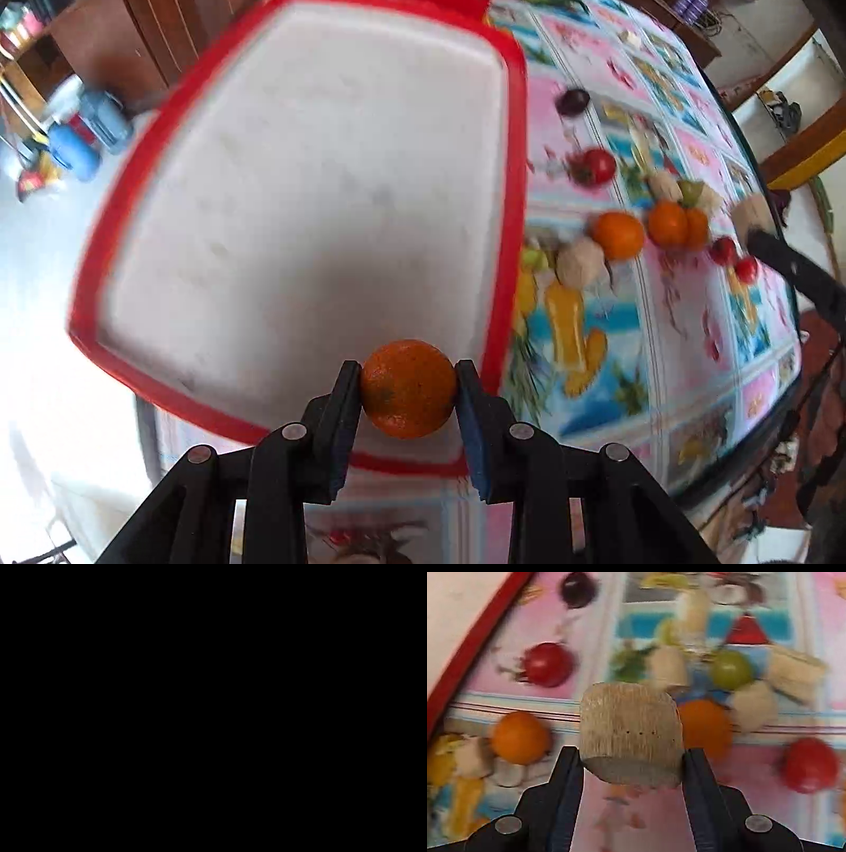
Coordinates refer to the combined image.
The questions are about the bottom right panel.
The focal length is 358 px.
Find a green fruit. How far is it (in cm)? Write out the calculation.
Pixel: (731, 669)
Opposite edges: (711, 678), (747, 658)
Size in the image = √((747 − 711)² + (678 − 658)²) = 41 px
Actual size ≈ 2.4 cm
Depth = focal length × actual size ÷ size in the image = 358 × 2.4 ÷ 41 = 21.0 cm
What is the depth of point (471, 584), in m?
0.318
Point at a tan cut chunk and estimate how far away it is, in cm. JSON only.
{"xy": [630, 736], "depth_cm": 10.8}
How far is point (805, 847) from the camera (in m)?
0.068
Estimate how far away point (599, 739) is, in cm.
10.8
